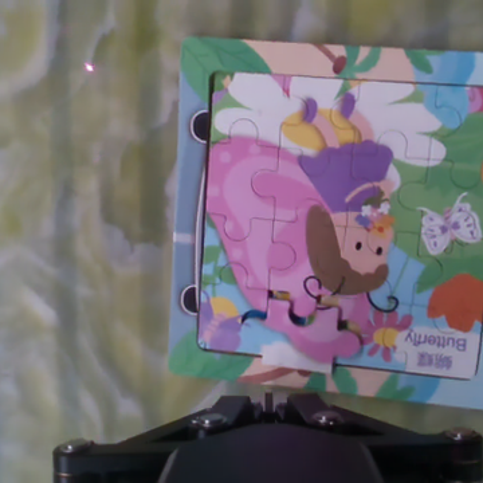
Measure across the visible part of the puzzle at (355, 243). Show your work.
True size ~ 13.8 cm
Endpoints: (348, 373), (366, 49)
Size in pixels = sqrt((366 - 348)**2 + (373 - 49)**2) = 324 px
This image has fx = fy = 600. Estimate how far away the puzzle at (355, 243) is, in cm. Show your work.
Distance = focal length * true size / size in pixels = 600 * 13.8 / 324 = 25.6 cm
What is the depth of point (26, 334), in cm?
28.4
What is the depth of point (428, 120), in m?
0.25
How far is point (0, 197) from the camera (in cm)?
27.5
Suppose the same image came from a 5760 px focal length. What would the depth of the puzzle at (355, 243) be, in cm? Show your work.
Distance = focal length * true size / size in pixels = 5760 * 13.8 / 324 = 245.3 cm
